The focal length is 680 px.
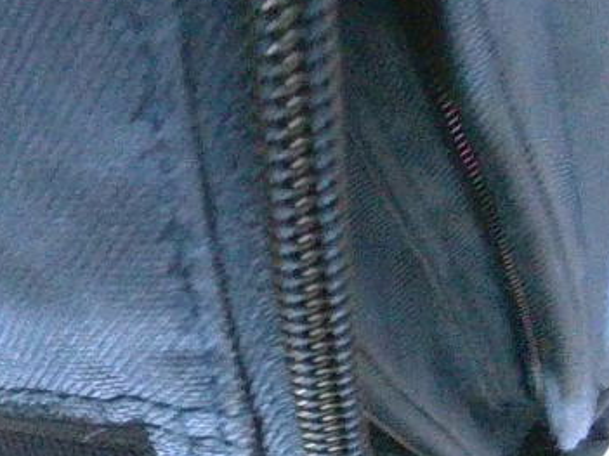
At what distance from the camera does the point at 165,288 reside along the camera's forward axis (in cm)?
6.7

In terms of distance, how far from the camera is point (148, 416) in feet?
0.251

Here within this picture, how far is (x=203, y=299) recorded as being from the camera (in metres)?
0.067

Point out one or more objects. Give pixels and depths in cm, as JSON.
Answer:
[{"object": "closed zipper", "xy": [307, 245], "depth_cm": 6.2}]

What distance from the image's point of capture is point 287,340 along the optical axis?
2.64 inches

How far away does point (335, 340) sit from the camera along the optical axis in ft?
0.221

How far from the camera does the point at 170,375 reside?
72 millimetres

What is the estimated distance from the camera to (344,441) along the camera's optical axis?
0.237 ft

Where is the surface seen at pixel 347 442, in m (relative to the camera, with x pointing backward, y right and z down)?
(-0.072, 0.005, 0.023)

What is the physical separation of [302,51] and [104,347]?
3.9cm

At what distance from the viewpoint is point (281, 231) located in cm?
6.2

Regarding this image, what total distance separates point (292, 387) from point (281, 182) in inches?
0.87

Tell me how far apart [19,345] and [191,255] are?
28 mm

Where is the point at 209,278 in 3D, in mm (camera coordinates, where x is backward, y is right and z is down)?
(-66, -9, 5)
